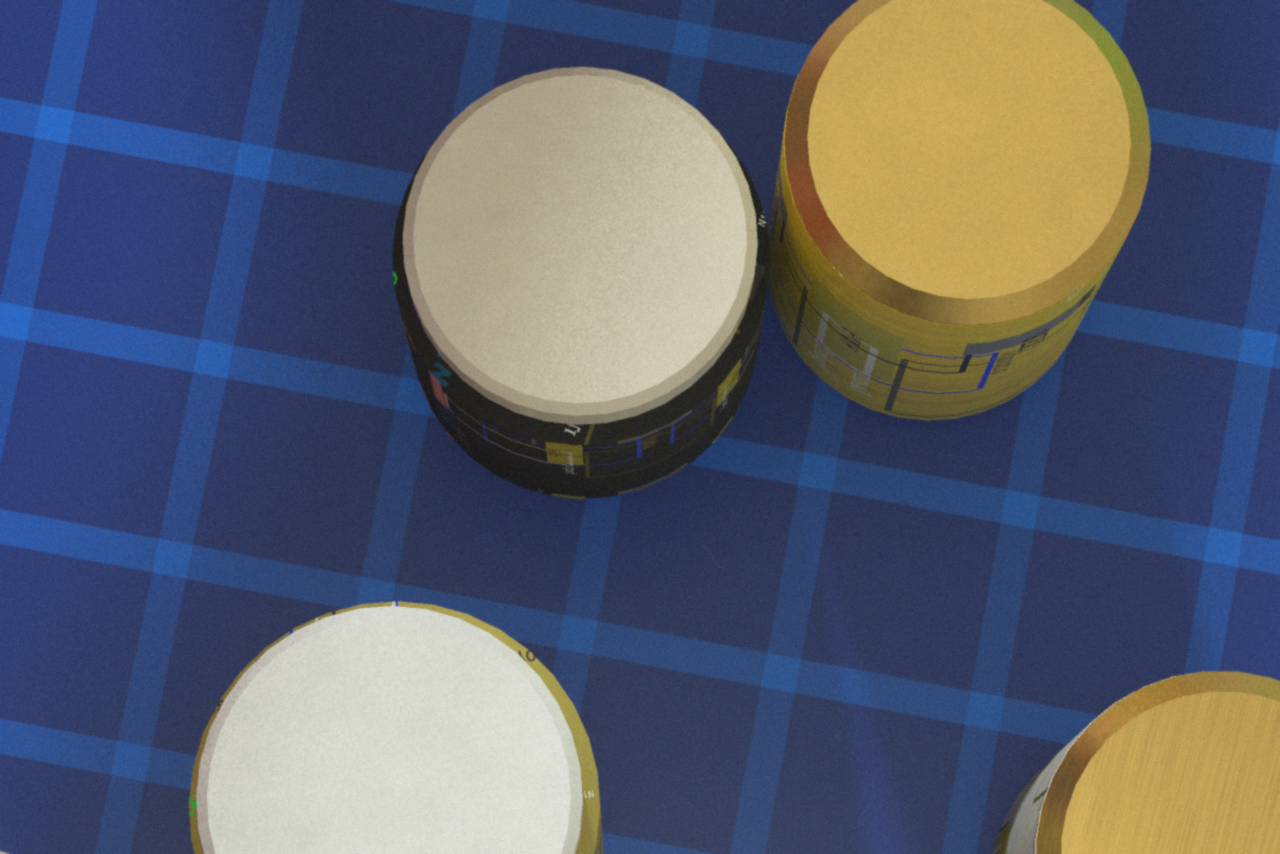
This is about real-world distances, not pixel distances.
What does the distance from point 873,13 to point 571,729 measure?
0.141 meters

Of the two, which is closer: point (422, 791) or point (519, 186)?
point (422, 791)

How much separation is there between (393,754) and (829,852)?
171mm

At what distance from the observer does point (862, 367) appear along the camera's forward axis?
935mm

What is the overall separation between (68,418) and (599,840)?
0.171m

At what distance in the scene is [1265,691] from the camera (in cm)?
85.1

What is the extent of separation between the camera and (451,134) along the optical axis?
0.887 meters

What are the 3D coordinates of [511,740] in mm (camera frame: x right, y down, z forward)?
(-22, 53, 819)

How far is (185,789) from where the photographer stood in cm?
96.9

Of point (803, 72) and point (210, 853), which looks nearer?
point (210, 853)

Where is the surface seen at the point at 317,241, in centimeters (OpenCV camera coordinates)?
(-6.6, -3.8, 98.6)

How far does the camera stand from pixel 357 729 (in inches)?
32.27

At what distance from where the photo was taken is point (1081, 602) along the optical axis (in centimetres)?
97.5

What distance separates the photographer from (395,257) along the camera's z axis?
0.903 metres

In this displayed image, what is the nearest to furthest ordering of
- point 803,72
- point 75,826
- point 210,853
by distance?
point 210,853, point 803,72, point 75,826

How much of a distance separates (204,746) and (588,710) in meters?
0.149

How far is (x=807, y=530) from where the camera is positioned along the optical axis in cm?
97.7
